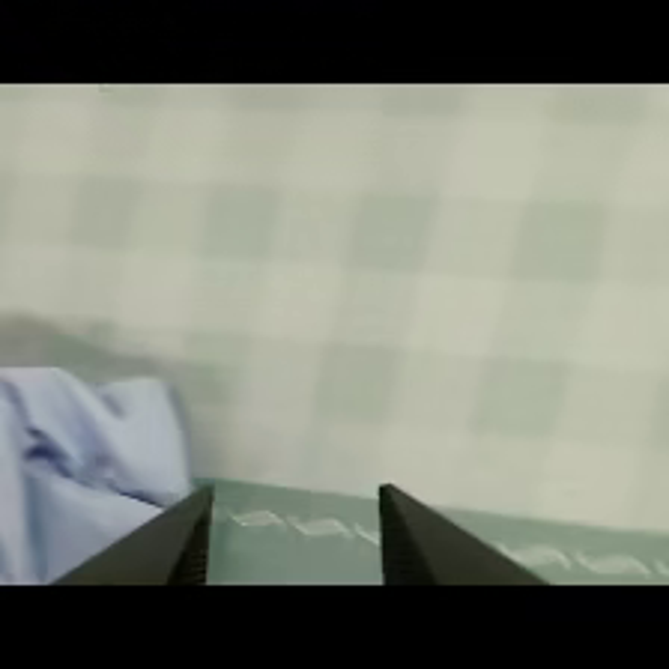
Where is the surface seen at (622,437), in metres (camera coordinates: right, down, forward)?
(0.157, 0.031, 0.325)

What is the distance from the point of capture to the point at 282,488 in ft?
1.212

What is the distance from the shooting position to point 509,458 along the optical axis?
339mm

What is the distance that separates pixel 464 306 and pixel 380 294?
42 millimetres

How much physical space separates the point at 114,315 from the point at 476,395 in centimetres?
20.1

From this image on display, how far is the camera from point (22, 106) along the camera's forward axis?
390 millimetres

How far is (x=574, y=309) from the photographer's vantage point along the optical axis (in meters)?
0.325

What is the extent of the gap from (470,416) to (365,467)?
0.059 metres

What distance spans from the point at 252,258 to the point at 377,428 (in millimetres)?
111

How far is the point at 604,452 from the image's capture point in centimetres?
32.8

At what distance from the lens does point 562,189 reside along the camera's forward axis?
0.321m

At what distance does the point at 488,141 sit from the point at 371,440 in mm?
157

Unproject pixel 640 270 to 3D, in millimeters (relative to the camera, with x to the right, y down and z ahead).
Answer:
(161, -47, 316)

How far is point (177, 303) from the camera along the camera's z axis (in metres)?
0.376

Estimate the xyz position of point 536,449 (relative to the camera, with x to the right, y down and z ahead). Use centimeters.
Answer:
(12.0, 3.8, 33.5)

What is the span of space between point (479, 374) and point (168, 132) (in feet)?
0.681

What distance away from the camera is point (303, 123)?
13.75 inches

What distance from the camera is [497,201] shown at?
1.078 ft
